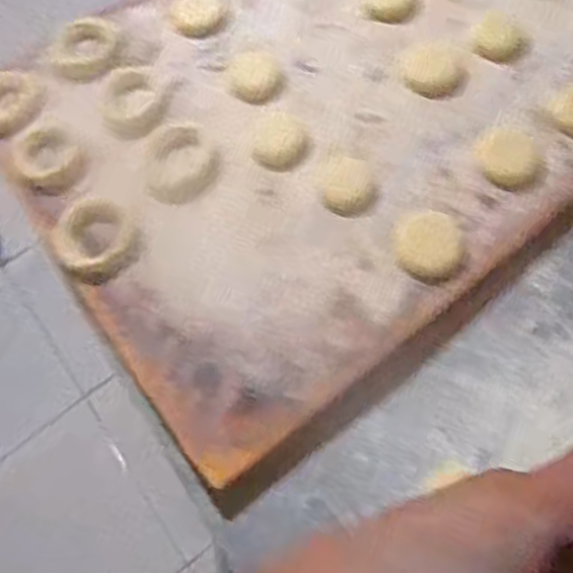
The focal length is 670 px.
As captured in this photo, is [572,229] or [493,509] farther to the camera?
[572,229]

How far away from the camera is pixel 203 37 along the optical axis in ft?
1.981

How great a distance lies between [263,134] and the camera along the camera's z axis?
554 millimetres

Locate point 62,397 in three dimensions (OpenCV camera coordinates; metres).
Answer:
(-0.518, 0.251, 1.675)

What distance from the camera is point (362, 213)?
51.1cm

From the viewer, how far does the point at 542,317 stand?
0.483 meters

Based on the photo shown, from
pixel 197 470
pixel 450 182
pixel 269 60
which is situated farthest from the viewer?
pixel 269 60

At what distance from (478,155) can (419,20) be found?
155 mm

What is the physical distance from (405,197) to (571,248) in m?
0.135

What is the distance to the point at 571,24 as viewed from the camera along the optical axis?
0.551m

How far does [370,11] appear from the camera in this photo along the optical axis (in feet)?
1.924

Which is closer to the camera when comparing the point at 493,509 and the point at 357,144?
the point at 493,509

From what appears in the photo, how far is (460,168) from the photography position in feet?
1.684

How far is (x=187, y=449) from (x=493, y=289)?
9.66 inches

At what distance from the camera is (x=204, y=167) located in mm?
553

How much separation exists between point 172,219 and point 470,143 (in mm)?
247

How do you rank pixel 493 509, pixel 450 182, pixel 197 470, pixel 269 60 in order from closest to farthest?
pixel 493 509 → pixel 197 470 → pixel 450 182 → pixel 269 60

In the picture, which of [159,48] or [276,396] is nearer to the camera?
[276,396]

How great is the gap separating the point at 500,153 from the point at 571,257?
0.099 metres

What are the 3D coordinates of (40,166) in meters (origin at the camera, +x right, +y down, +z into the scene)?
(-0.201, -0.100, 0.565)

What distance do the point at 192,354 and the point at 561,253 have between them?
287 mm

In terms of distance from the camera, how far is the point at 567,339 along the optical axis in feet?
1.558

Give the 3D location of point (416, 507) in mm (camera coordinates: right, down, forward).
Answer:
(54, 90, 284)
